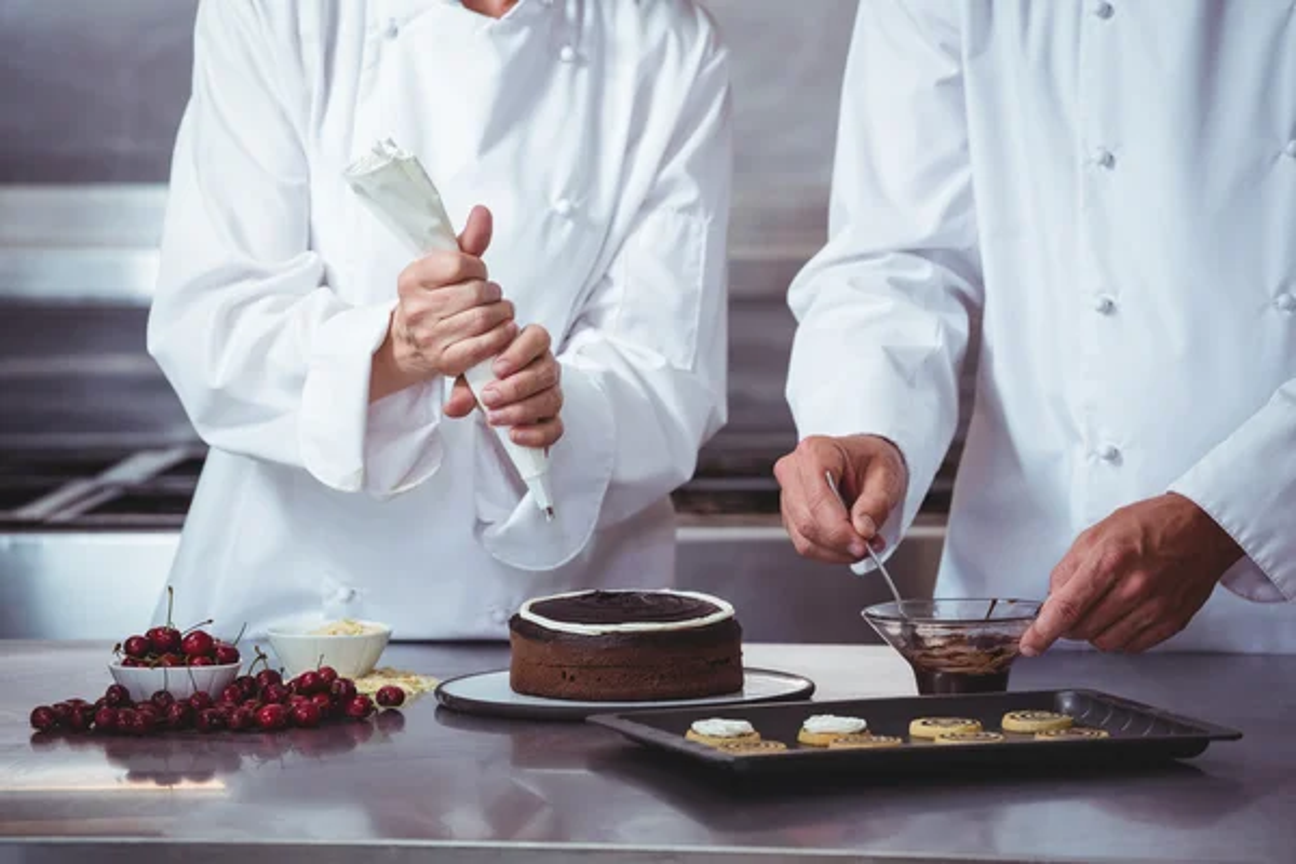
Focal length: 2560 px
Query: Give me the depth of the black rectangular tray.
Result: 1.7 meters
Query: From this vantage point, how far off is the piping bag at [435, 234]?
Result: 2.1 meters
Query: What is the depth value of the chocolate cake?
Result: 1.9 meters
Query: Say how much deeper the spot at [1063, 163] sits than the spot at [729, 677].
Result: 0.4 meters
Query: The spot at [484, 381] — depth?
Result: 2.2 meters
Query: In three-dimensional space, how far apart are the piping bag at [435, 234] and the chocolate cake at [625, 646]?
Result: 0.4 meters
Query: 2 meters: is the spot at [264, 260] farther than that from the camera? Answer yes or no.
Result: Yes
